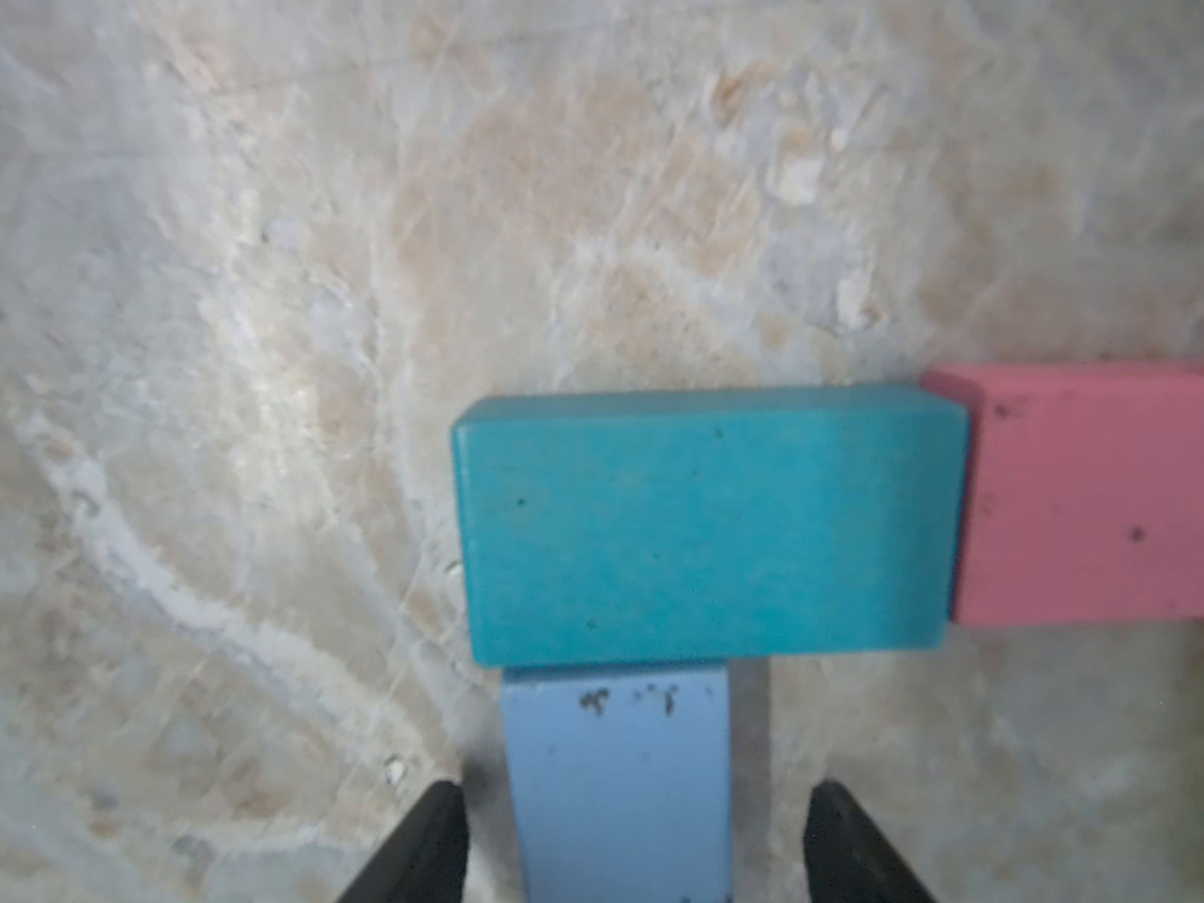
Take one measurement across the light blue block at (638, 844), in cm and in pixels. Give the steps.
Actual span ≈ 2.8 cm
Edges: (519, 847), (732, 842)
Span in pixels = √((732 - 519)² + (847 - 842)²) = 213 px
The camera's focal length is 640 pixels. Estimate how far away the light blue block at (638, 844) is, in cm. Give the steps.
Depth = focal length · actual span / span in pixels = 640 · 2.8 / 213 = 8.4 cm
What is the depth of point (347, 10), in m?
0.073
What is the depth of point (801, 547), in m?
0.077
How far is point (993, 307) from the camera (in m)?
0.084
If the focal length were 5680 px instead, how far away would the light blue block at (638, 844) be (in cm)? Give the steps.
Depth = focal length · actual span / span in pixels = 5680 · 2.8 / 213 = 74.7 cm
